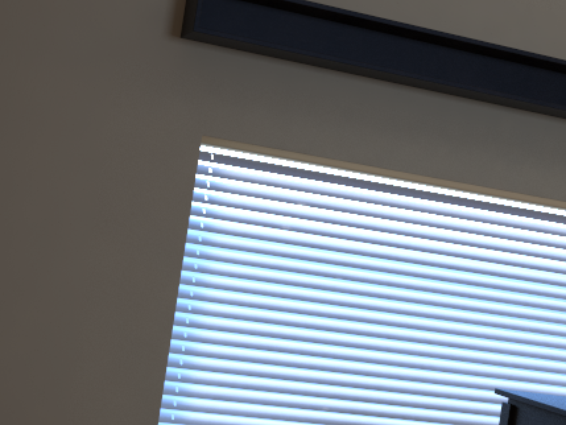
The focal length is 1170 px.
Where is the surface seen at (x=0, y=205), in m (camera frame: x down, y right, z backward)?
(-0.03, -1.07, -4.46)

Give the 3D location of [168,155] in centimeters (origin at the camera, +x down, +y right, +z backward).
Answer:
(-23, -46, -467)

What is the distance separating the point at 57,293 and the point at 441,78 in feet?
6.08

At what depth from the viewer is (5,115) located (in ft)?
14.6

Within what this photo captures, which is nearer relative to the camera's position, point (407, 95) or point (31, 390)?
point (31, 390)

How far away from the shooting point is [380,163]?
16.3 feet

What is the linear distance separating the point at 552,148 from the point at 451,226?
0.59 m

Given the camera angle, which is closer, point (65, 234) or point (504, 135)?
point (65, 234)

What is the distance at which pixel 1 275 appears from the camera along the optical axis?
447 centimetres

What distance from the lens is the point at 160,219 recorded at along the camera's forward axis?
184 inches

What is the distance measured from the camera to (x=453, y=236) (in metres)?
5.48

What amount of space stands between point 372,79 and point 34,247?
1.57m

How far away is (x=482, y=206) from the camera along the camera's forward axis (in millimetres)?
5514

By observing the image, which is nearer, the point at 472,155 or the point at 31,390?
the point at 31,390

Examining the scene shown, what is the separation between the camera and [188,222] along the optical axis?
4.70 metres

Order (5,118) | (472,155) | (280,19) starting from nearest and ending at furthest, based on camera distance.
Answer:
(5,118)
(280,19)
(472,155)

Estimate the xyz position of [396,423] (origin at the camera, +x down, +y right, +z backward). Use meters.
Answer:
(0.98, 0.53, -5.41)

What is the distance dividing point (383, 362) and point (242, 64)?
5.10 ft

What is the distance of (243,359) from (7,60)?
1.65 metres

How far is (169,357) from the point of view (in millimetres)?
5063

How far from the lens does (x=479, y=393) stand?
555cm

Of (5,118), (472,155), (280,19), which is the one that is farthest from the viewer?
(472,155)

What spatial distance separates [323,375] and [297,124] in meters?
1.20
